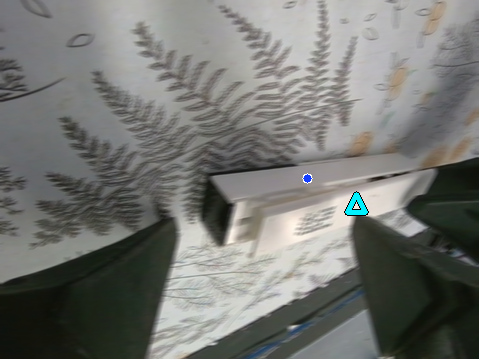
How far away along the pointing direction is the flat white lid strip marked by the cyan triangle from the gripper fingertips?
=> 25 mm.
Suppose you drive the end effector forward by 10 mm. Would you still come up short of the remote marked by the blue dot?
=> Yep.
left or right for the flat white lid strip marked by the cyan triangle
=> Right.
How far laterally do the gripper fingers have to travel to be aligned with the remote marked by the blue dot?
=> Right: 23 mm.
